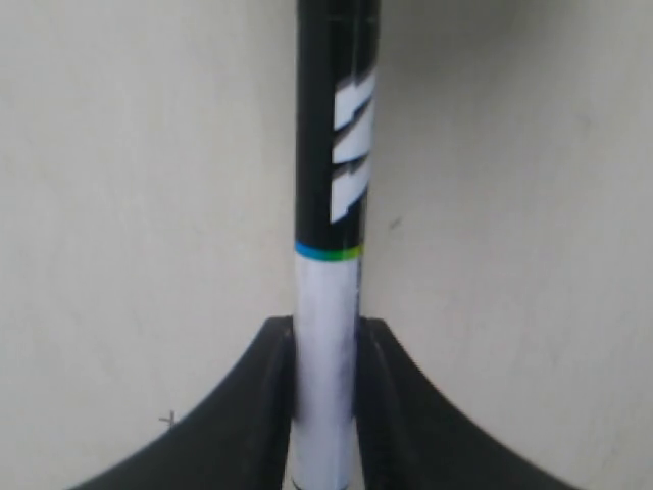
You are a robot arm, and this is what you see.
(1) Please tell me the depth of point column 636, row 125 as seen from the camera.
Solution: ~120 mm
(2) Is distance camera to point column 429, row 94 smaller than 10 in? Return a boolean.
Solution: true
